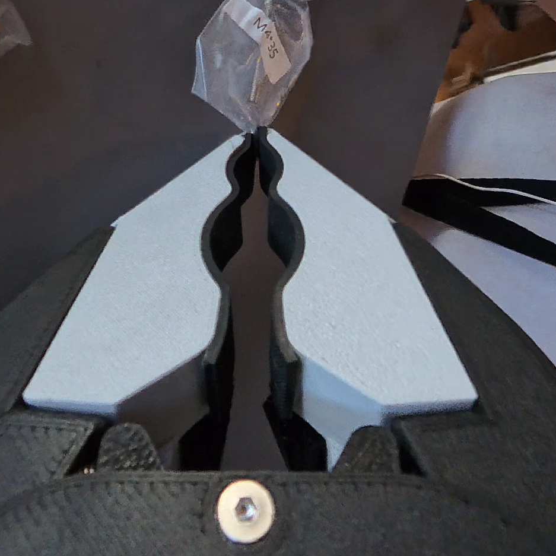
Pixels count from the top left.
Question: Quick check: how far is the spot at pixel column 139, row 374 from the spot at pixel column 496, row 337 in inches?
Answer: about 2.1 inches

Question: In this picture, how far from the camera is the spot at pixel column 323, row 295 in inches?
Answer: about 3.3 inches

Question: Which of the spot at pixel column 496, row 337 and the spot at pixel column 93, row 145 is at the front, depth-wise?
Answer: the spot at pixel column 496, row 337

